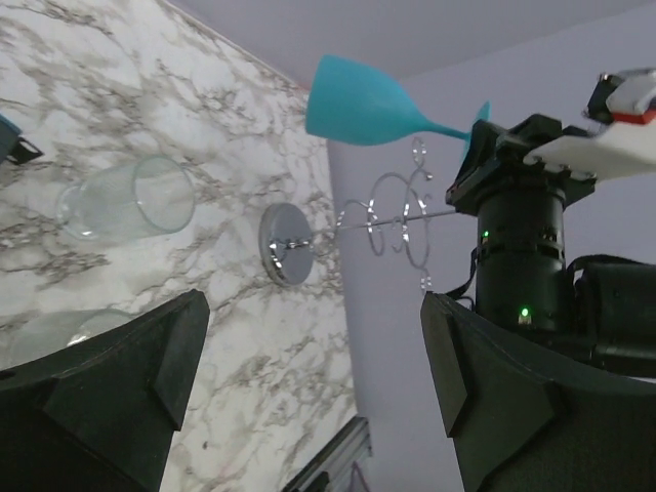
What margin of depth does pixel column 371, row 41 have over pixel column 148, row 44?
a. 0.217 m
b. 0.468 m
c. 0.101 m
Answer: a. 0.217 m
What margin of depth does pixel column 426, row 367 have over pixel column 371, row 71?
a. 0.868 m
b. 0.474 m
Answer: b. 0.474 m
What margin of depth does pixel column 351, row 64 have over pixel column 489, row 457?
a. 0.295 m
b. 0.636 m
Answer: a. 0.295 m
How far is pixel column 351, row 64 away from pixel column 371, row 41?
a. 0.375 m
b. 0.237 m
Answer: a. 0.375 m
If you stretched a string from pixel column 371, row 71 straight to pixel column 148, row 44, how long would it be?
a. 0.136 m
b. 1.352 m
c. 0.628 m
d. 0.292 m
Answer: d. 0.292 m
